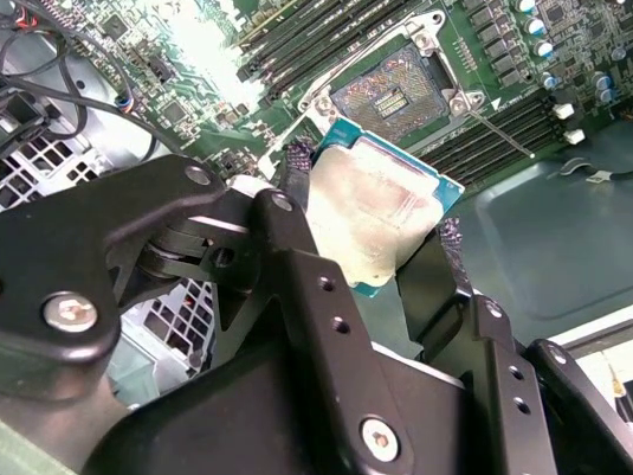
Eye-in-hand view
What's the straight distance from the thin metal lever at (502, 135) over to the point at (208, 399), in mm? Just the number. -> 292
Find the cpu. Give the pixel, then the depth in mm. -> (369, 214), 144 mm
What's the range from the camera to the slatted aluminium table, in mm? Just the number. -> not in frame
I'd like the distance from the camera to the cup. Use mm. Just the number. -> not found
